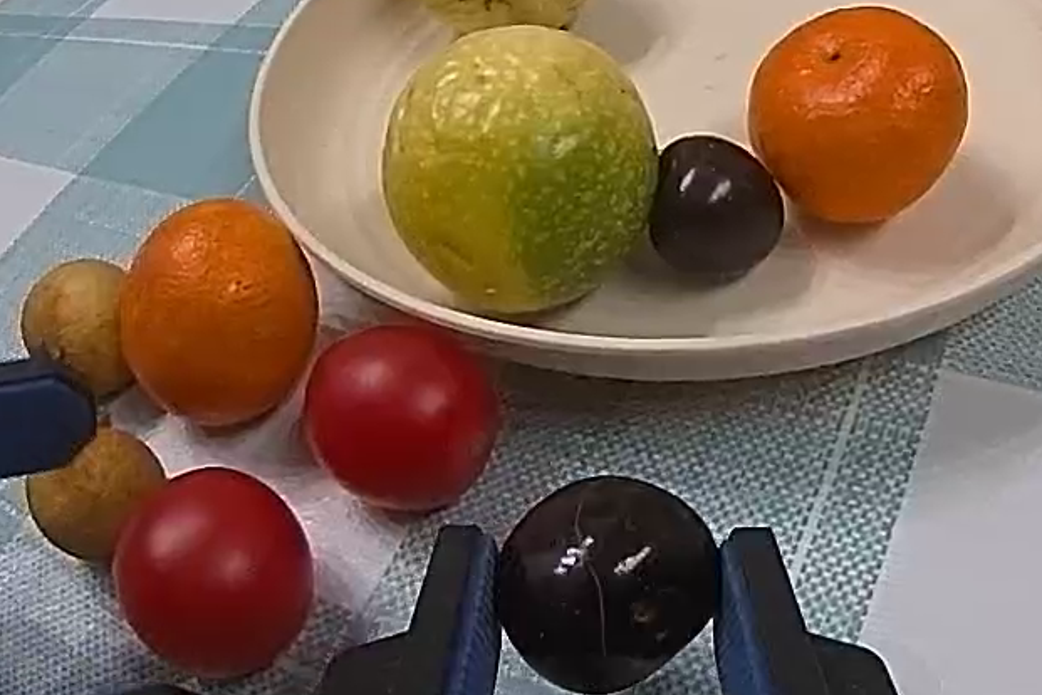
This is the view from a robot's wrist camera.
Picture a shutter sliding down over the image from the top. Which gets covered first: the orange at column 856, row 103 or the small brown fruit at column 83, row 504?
the orange
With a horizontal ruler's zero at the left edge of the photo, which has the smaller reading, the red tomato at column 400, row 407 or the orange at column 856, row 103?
the red tomato
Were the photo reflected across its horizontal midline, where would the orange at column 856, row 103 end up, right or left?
right
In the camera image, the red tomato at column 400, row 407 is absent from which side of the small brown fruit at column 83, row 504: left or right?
left
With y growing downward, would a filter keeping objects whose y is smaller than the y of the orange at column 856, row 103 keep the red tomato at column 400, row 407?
no
